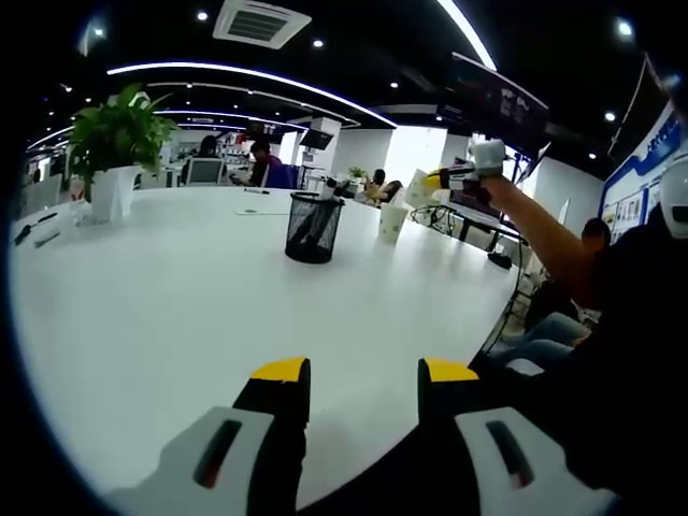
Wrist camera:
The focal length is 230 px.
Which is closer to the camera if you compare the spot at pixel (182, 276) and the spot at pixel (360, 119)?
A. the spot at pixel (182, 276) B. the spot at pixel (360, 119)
A
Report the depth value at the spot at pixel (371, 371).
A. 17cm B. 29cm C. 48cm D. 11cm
A
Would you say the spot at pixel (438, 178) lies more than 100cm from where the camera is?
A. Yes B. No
B
